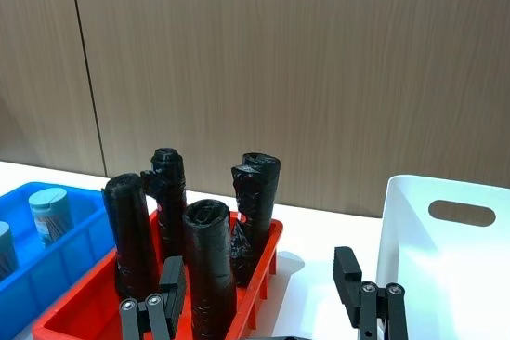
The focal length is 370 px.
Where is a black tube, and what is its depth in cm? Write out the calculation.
Pixel: (136, 272)
Endpoints: (115, 239), (151, 234)
Apparent span = √((151 - 115)² + (239 - 234)²) = 36 px
Physical span ≈ 3.6 cm
Depth = focal length × physical span / apparent span = 370 × 3.6 / 36 = 37.0 cm
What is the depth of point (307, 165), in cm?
62.0
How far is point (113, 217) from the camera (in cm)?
37.2
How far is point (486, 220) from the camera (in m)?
0.558
